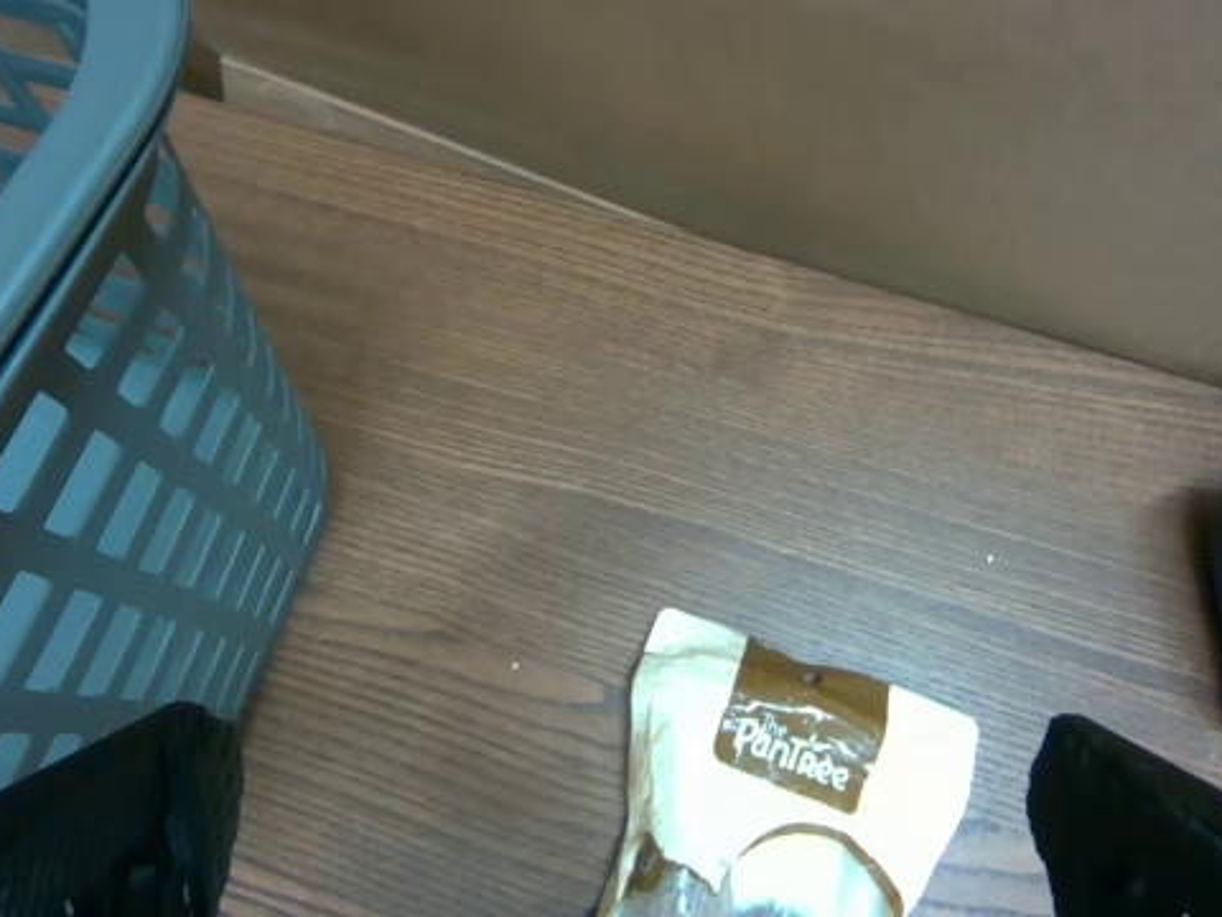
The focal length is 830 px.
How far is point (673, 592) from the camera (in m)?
0.41
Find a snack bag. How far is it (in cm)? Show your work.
Location: (803, 765)
Edges: (629, 761), (962, 808)
Span in the image = sqrt((962 - 629)**2 + (808 - 761)**2) = 336 px
True span ~ 14.8 cm
Depth = focal length * true span / span in the image = 830 * 14.8 / 336 = 36.6 cm
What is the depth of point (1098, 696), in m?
0.39
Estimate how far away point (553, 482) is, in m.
0.42
